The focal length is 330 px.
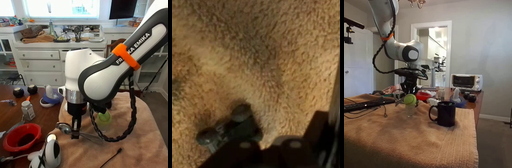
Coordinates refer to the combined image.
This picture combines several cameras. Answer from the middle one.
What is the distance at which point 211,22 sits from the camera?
0.193m

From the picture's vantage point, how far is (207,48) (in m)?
0.198

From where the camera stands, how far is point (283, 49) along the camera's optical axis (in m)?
0.209

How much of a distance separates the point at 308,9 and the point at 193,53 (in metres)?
0.075

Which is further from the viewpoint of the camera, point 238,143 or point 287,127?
point 287,127

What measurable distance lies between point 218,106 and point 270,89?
0.036 m

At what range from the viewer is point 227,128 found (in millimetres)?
213

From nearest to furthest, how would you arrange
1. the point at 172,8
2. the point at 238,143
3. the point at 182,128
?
the point at 238,143 → the point at 172,8 → the point at 182,128

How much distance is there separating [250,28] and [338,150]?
94 mm

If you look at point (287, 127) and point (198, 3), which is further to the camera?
point (287, 127)

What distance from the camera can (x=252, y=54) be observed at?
0.204 meters

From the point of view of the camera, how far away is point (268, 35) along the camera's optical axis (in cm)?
20.4

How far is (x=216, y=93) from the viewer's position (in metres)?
0.210

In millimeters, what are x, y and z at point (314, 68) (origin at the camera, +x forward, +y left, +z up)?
(216, -39, 10)

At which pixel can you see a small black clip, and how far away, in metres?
[238, 124], 0.213 metres

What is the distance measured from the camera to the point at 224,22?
194mm

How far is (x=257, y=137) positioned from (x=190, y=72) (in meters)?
0.062

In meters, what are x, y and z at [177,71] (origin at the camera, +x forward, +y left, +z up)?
(0.200, 0.047, 0.007)
